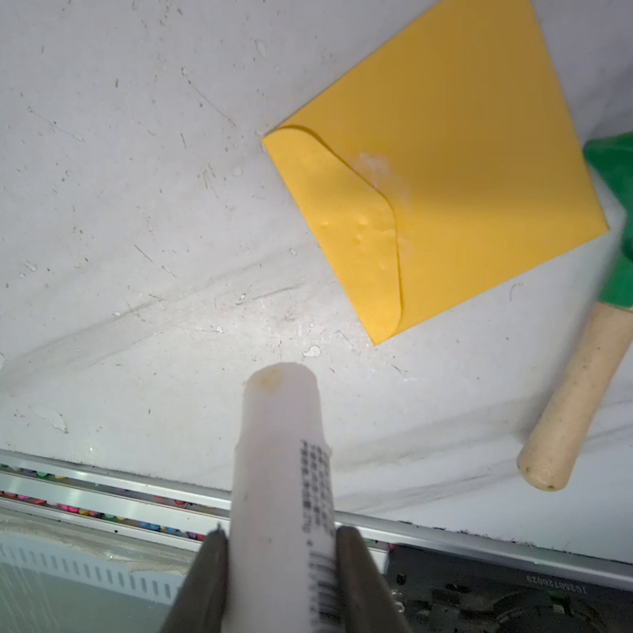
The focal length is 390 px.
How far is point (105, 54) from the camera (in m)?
0.179
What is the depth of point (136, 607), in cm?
35.5
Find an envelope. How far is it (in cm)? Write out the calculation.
Pixel: (429, 162)
Endpoints: (384, 45), (500, 283)
Size in the image = √((500 − 384)² + (283 − 45)²) = 265 px
Actual size ≈ 10.9 cm
Depth = focal length × actual size / size in the image = 390 × 10.9 / 265 = 16.0 cm
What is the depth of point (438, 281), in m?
0.187
